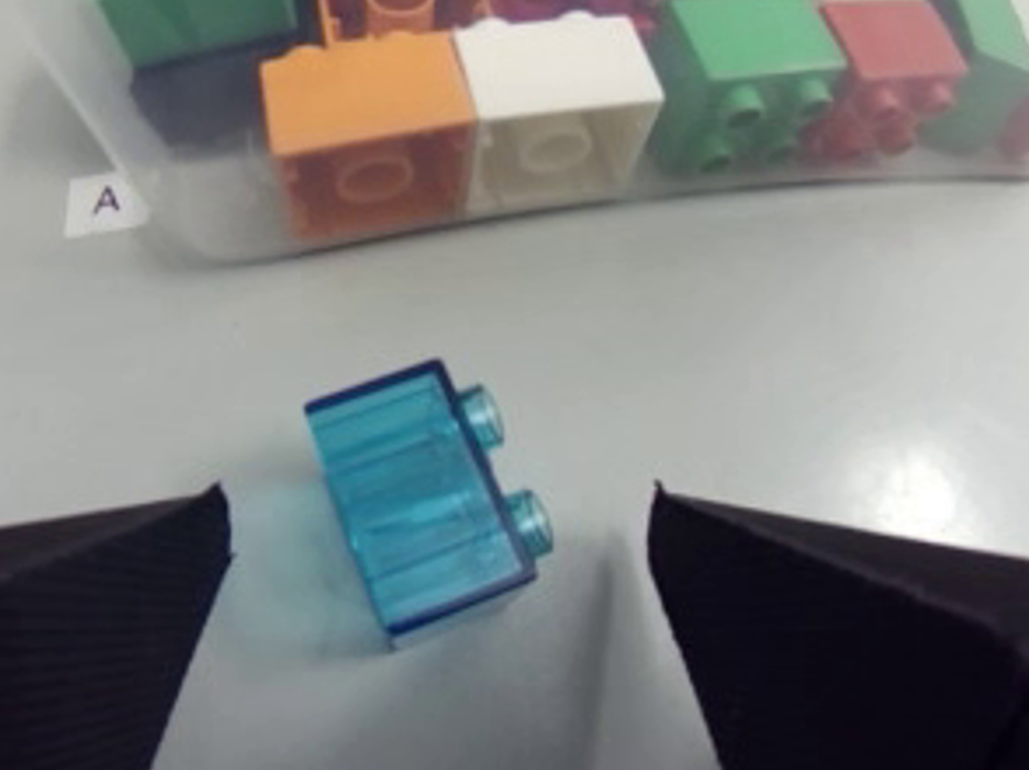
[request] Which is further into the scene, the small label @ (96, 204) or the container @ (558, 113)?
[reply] The small label
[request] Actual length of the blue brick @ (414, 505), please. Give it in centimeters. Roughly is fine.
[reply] 3 cm
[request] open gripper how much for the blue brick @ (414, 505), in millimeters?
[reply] 20 mm
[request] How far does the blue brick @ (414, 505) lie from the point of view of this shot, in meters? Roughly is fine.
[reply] 0.09 m
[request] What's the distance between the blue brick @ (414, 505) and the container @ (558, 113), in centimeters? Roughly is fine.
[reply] 6 cm
